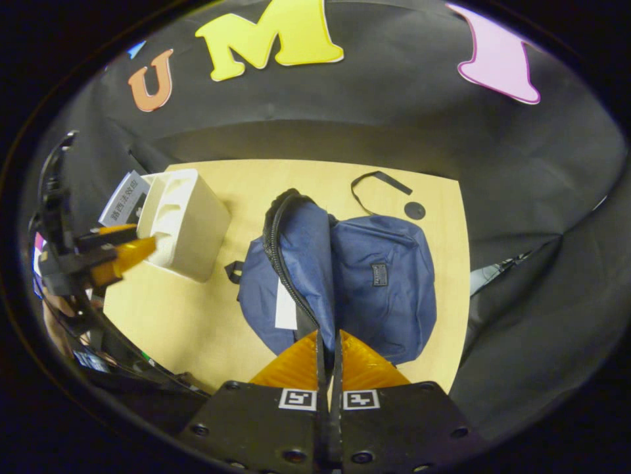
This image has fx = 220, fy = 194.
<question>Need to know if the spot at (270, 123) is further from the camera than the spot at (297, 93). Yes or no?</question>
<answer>yes</answer>
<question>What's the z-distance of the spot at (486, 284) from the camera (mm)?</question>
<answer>approximately 811 millimeters</answer>
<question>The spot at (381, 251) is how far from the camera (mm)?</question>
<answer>approximately 407 millimeters</answer>
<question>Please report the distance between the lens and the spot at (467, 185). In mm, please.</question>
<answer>approximately 483 millimeters</answer>
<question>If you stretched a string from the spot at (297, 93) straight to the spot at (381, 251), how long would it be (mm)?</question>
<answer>approximately 441 millimeters</answer>
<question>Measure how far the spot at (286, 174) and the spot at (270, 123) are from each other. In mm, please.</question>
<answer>approximately 188 millimeters</answer>
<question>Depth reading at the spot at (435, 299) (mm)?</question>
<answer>approximately 351 millimeters</answer>
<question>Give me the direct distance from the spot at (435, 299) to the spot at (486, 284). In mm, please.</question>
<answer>approximately 808 millimeters</answer>
